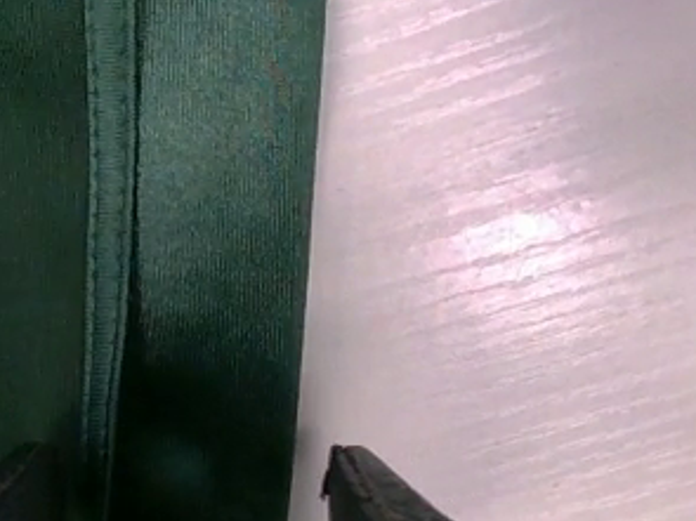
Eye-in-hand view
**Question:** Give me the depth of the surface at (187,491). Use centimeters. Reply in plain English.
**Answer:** The camera is separated from the surface at (187,491) by 15.7 cm.

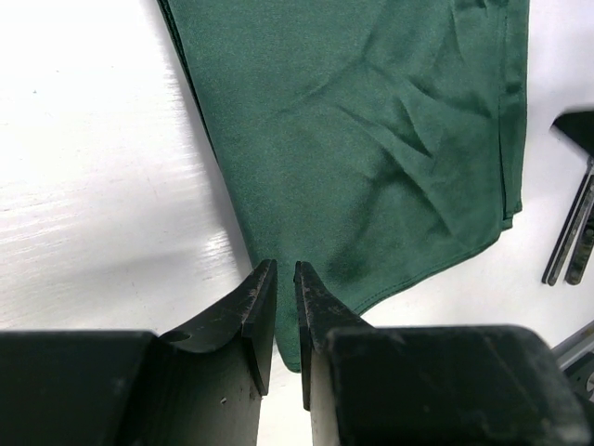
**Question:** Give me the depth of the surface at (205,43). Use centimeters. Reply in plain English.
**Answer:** The camera is separated from the surface at (205,43) by 15.8 cm.

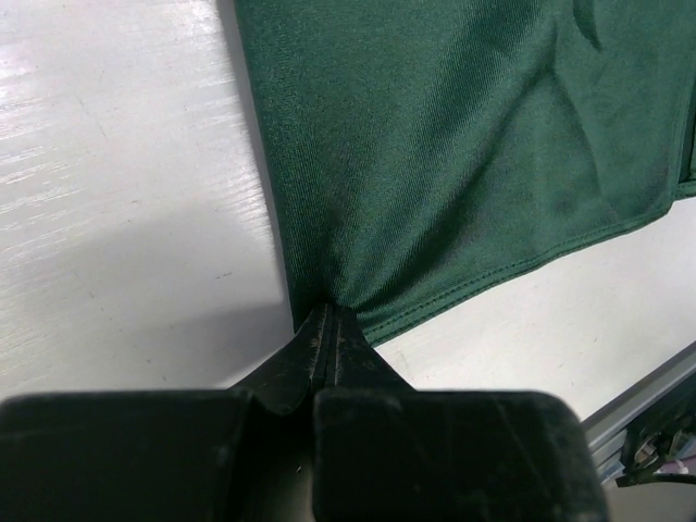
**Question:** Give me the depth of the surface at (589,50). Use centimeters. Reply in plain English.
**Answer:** The camera is separated from the surface at (589,50) by 16.4 cm.

